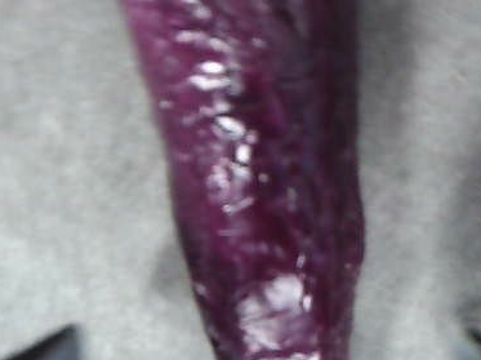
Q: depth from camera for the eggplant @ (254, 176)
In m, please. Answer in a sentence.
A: The camera sees the eggplant @ (254, 176) at a depth of 0.100 m.
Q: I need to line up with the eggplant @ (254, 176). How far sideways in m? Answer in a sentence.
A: To line the gripper up with the eggplant @ (254, 176), it needs to move 0.003 m to the left.
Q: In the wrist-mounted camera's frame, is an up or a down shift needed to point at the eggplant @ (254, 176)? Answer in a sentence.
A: Aiming the end effector at the eggplant @ (254, 176) requires, in the camera image, a move up.
